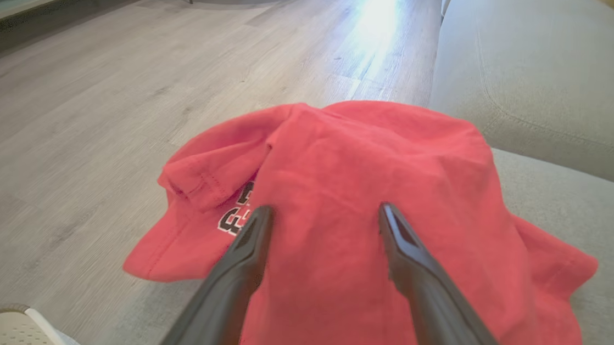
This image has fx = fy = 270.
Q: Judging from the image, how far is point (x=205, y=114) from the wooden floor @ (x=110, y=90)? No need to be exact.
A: Close to 40 centimetres.
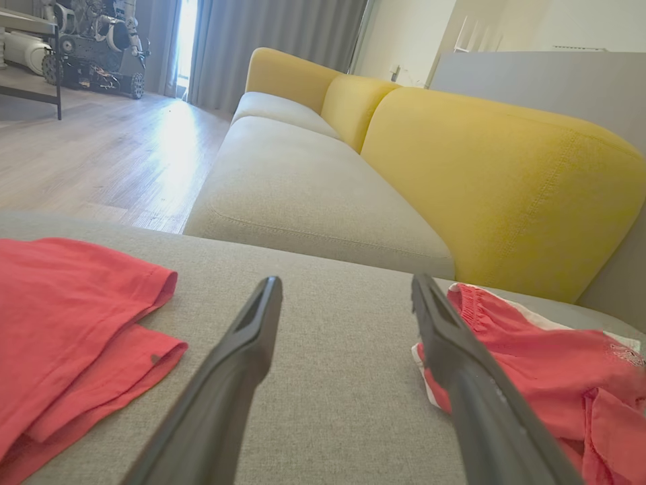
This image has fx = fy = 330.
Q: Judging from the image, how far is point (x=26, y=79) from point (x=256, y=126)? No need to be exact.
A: Close to 232 centimetres.
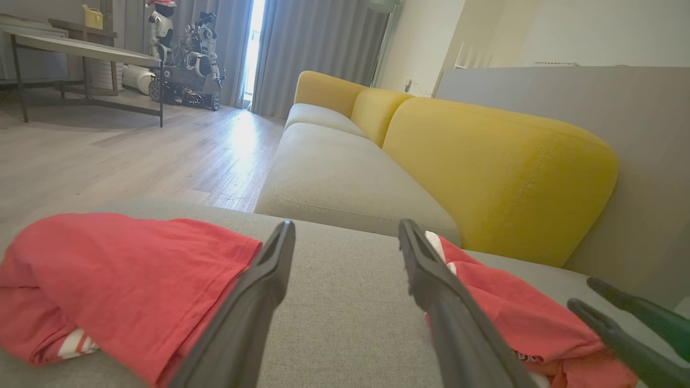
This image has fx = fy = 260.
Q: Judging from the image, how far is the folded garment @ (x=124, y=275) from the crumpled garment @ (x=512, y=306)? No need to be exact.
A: Close to 36 centimetres.
